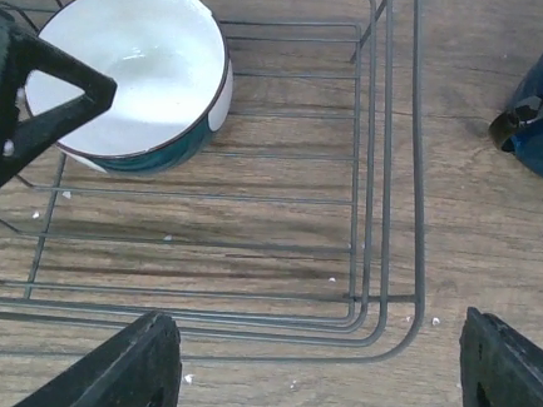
Operator: Could you estimate how far pixel (394, 271) is from the camera?
A: 26 in B: 54 in C: 12 in
Robot: C: 12 in
Operator: Check whether the distance from the camera to pixel (312, 144) is below 6 in.
A: No B: Yes
Robot: A: No
Operator: closer one? pixel (260, 69) / pixel (172, 110)
A: pixel (172, 110) B: pixel (260, 69)
Robot: A: pixel (172, 110)
Operator: Please report the distance between the lens and pixel (97, 123).
A: 11 in B: 21 in
Robot: A: 11 in
Operator: Is pixel (171, 192) out past 7 in from the camera?
A: No B: Yes
Robot: B: Yes
Operator: Depth reading at pixel (406, 80)?
A: 14 in B: 7 in
Robot: A: 14 in
